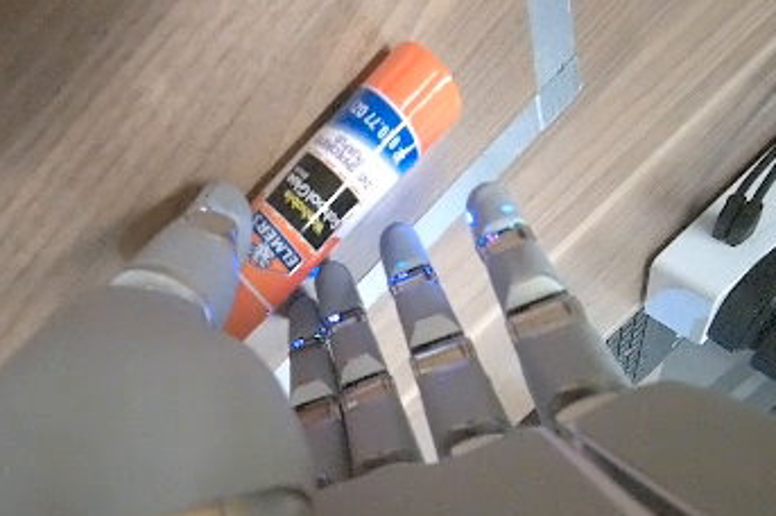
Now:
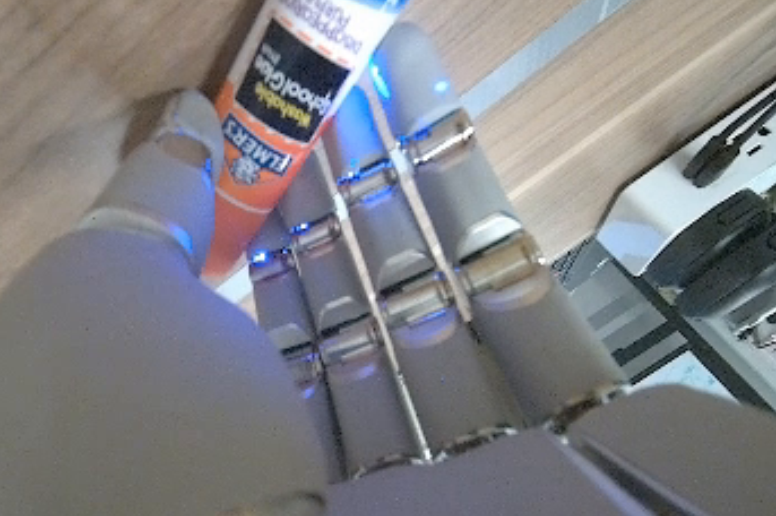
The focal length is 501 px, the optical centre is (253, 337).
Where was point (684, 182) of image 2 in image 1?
[716, 243]
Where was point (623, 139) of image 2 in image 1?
[630, 214]
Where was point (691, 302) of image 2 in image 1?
[766, 362]
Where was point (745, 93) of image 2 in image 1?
[758, 149]
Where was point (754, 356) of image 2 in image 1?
out of view
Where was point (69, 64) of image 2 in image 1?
[50, 269]
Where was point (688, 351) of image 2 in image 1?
out of view
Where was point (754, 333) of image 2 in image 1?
out of view
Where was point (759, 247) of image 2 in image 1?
out of view
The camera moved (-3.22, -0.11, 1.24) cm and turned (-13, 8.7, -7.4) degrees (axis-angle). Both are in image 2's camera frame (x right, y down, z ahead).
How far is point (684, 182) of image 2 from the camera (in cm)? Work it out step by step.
Match in image 1: (716, 243)
Lens distortion: small, but non-square pixels can throw off triangulation
Depth ≈ 34.2 cm
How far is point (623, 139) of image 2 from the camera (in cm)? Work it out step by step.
Match in image 1: (630, 214)
Lens distortion: small, but non-square pixels can throw off triangulation
Depth ≈ 29.6 cm
